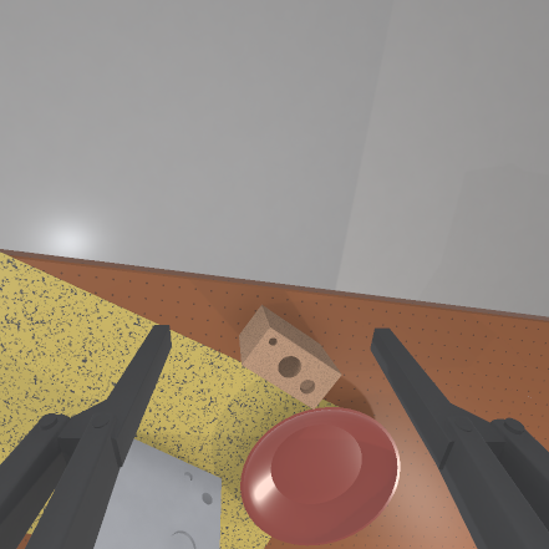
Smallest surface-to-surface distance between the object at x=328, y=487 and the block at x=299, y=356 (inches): 1.3
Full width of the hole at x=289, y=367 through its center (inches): 0.9
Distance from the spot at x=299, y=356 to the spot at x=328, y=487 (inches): 9.5
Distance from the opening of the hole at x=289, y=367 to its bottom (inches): 1.4
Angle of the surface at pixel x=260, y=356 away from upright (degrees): 90
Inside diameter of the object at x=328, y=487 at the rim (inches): 7.6
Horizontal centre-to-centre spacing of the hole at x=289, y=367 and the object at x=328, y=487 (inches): 7.3
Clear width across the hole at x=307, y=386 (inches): 0.6
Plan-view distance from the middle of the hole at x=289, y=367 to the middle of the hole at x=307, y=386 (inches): 1.1
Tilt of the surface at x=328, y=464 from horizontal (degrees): 0
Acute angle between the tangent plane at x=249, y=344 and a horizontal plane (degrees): 89
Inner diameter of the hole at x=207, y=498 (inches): 0.5
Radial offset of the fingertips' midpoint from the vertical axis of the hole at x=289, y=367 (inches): 3.6
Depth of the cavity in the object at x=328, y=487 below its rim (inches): 0.8
